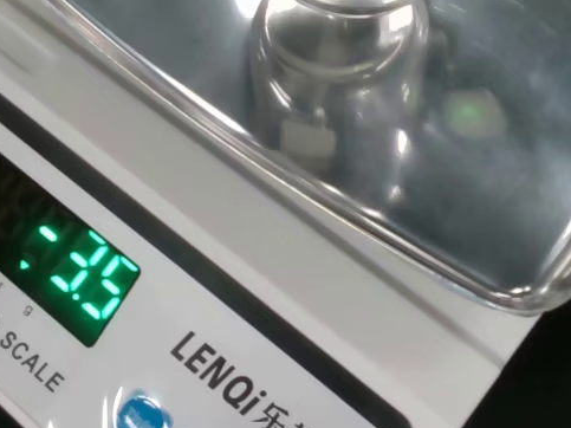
[request] Which object has the greater depth, the spot at column 59, row 257 or the spot at column 438, row 226?
[reply] My answer is the spot at column 59, row 257.
[request] i need the depth for the lit green display seen at column 69, row 267
Give it in centimeters. Roughly is fine.
[reply] Its depth is about 19 cm.
[request] From this vantage point, how far off is the spot at column 112, row 260? Give it in centimeters. Roughly is fine.
[reply] It's roughly 18 cm from the lens.
[request] Report the depth value at the pan seen at column 517, row 143. Give it in centimeters. Roughly is fine.
[reply] The pan seen at column 517, row 143 sits about 17 cm away.
